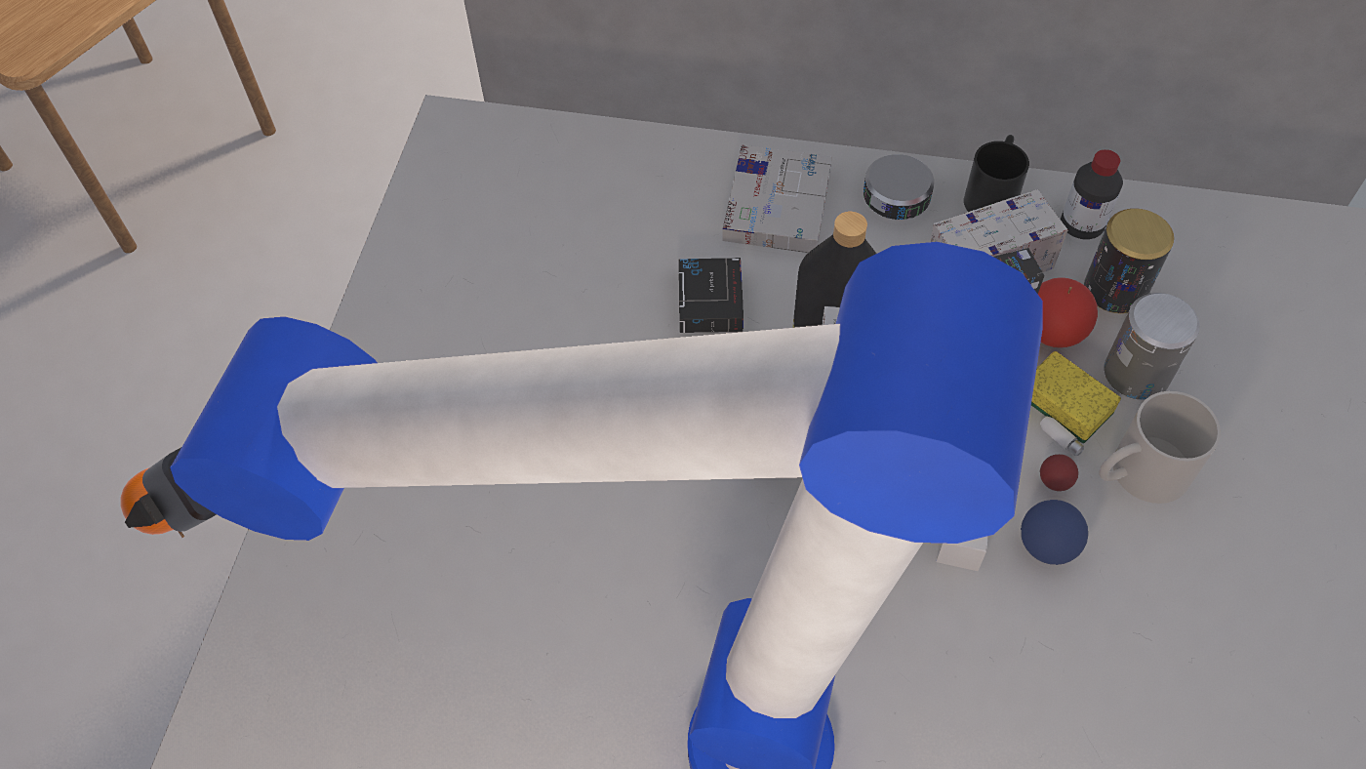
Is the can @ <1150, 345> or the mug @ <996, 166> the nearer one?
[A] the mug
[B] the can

B

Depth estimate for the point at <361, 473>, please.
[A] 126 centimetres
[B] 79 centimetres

B

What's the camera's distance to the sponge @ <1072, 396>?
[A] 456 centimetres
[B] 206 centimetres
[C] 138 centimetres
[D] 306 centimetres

C

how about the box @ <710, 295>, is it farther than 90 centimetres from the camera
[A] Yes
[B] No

A

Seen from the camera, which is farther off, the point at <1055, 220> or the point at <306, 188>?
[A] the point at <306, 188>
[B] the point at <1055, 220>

A

